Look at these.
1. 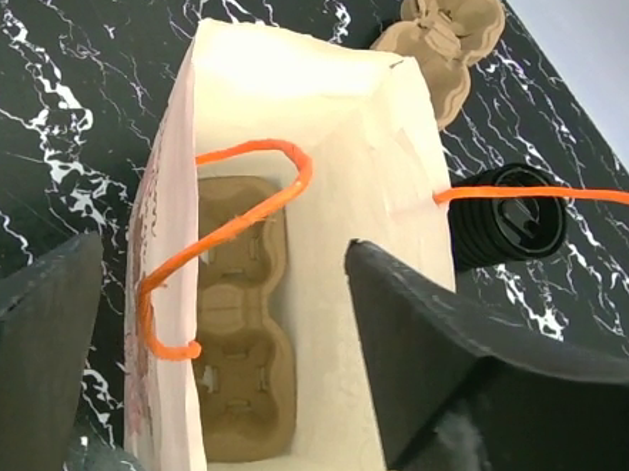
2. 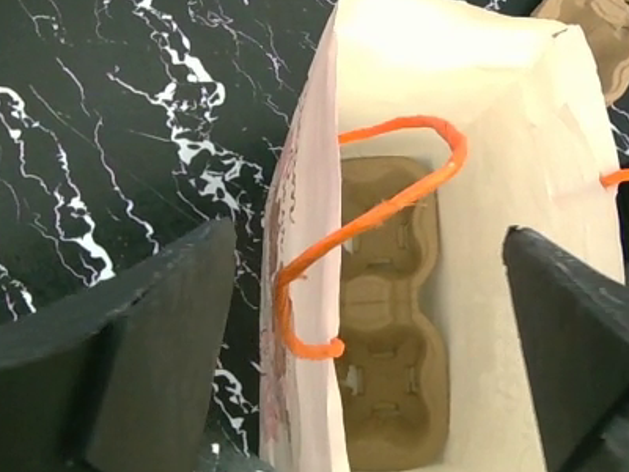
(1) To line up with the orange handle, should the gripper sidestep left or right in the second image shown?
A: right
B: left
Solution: A
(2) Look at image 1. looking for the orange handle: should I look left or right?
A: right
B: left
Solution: A
